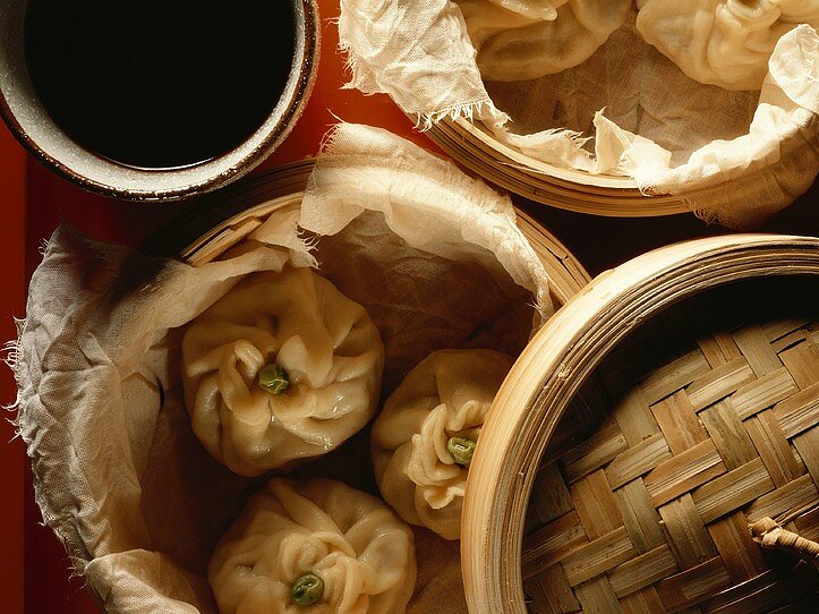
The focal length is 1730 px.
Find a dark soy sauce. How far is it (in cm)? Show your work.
Location: (159, 37)
Edges: (26, 44), (293, 27)
Span in pixels = sqrt((293 - 26)^2 + (44 - 27)^2) = 268 px
Real span: about 7.3 cm
Distance from the camera = focal length * real span / span in pixels = 1730 * 7.3 / 268 = 47.1 cm
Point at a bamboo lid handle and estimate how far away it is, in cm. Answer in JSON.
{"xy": [796, 545], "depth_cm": 40.5}
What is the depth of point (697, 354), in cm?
43.6
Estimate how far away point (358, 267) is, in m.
0.525
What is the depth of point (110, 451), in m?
0.483
